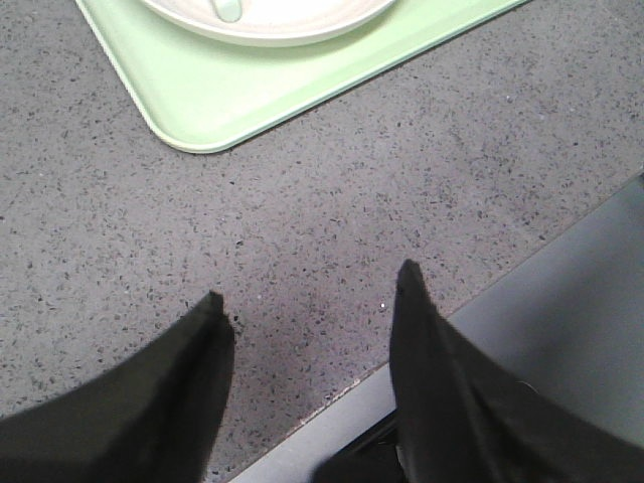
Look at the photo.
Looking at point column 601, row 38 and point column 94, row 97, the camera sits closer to point column 94, row 97.
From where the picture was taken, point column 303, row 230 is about 28.5 centimeters away.
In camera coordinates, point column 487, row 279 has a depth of 28.3 centimeters.
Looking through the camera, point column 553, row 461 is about 6.2 centimeters away.
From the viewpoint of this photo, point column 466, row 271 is 28.3 centimeters away.
